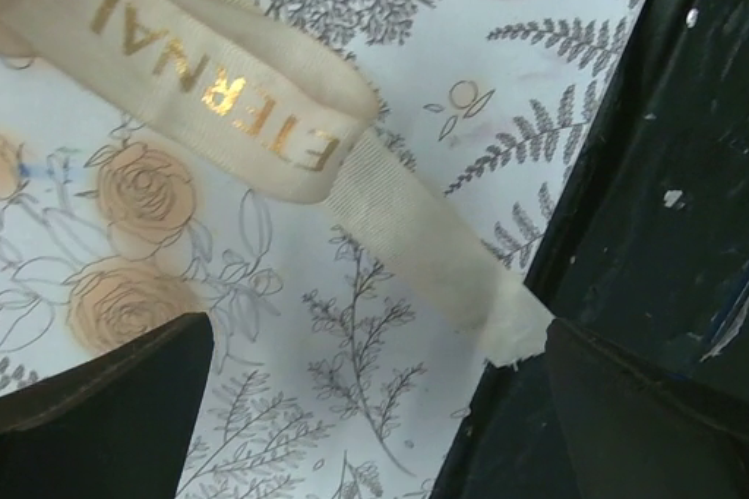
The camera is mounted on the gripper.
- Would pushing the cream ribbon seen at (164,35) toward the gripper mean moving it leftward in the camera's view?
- No
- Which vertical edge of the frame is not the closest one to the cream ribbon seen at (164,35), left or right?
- Right
